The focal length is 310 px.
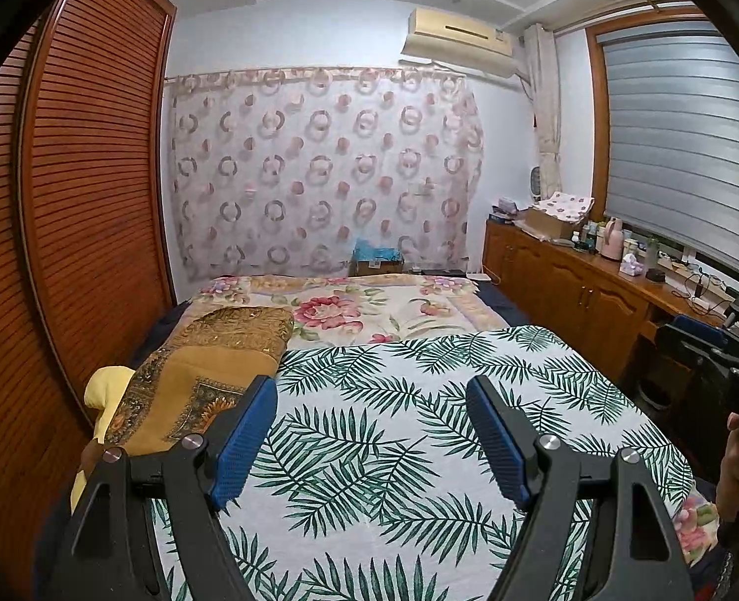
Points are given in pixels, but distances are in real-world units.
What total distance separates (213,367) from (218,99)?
6.697ft

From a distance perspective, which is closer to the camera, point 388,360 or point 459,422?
point 459,422

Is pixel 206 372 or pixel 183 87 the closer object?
pixel 206 372

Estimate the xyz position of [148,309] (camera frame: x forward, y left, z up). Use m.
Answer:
(0.933, 0.830, -0.033)

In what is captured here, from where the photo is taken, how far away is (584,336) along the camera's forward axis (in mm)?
1283

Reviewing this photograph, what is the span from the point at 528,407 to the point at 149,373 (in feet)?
1.642

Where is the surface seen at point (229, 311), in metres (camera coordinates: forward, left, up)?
(0.461, 0.226, -0.017)

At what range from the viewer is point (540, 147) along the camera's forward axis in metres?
1.776

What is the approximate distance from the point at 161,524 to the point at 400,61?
2389 millimetres

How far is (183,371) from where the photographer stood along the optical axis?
0.311 m

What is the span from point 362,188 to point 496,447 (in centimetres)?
205.9

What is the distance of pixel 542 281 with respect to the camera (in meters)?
1.620

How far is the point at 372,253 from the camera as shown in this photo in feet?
6.757

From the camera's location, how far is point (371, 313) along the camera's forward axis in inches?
47.47

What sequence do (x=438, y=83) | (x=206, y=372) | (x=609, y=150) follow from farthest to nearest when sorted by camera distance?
(x=438, y=83), (x=609, y=150), (x=206, y=372)

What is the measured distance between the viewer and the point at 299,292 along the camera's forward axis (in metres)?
1.347

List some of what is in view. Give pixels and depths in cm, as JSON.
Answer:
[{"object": "leaf sheet", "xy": [403, 430], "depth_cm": 32.8}]

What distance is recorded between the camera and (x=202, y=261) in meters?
1.953
